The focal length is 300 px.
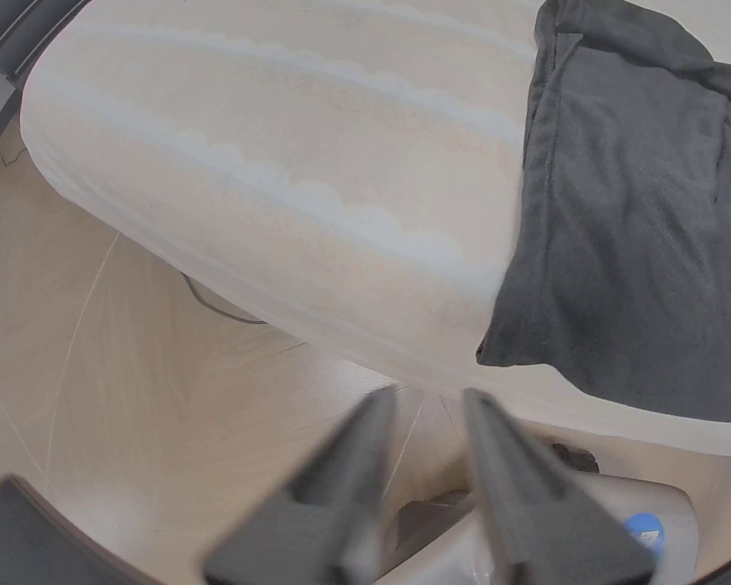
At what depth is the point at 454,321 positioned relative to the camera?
12.0 centimetres

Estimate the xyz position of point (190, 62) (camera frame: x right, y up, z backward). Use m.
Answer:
(-0.130, 0.148, -0.159)

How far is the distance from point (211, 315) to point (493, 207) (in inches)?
24.28

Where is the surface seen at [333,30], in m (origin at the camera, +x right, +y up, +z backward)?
(-0.029, 0.166, -0.152)

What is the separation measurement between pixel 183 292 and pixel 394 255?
26.31 inches

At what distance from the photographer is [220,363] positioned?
0.575m

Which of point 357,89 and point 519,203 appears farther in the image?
point 357,89

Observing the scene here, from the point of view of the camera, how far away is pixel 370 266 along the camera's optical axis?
12.3 centimetres

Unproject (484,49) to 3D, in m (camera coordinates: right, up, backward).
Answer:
(0.068, 0.149, -0.137)

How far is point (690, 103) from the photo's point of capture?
0.344ft

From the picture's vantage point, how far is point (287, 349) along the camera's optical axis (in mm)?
595

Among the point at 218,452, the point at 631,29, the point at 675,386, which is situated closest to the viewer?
the point at 675,386

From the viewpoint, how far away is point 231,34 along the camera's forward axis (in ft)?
0.531

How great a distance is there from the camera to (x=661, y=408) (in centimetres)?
9.3

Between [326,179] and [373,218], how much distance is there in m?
0.029

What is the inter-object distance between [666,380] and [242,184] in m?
0.219

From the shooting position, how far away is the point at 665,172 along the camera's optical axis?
0.331 feet

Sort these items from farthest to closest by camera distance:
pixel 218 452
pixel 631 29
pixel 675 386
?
pixel 218 452
pixel 631 29
pixel 675 386

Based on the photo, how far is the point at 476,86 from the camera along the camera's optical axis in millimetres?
131

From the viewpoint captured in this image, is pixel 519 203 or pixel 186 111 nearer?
pixel 519 203

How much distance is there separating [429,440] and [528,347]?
0.557 meters

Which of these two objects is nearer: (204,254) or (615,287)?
(615,287)

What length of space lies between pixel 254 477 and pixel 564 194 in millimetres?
642
